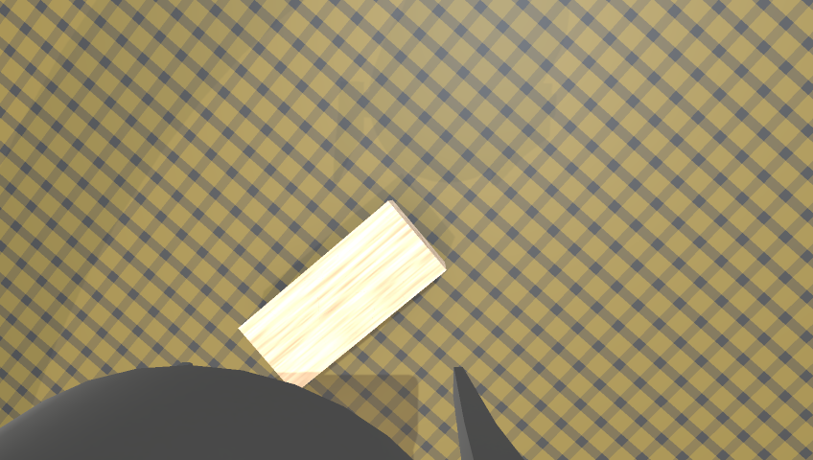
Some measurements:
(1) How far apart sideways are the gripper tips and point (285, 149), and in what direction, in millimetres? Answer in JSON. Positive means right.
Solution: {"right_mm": -44}
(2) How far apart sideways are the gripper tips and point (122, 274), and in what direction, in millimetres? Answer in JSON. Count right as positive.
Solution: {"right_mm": -141}
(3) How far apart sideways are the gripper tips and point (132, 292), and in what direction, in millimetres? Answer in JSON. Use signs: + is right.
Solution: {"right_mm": -135}
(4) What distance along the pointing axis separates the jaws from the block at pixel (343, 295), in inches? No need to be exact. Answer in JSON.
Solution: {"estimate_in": 3}
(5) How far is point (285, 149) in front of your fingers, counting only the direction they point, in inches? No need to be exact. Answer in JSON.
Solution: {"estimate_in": 5}
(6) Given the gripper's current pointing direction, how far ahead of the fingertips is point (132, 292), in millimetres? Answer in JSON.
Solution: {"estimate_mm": 117}
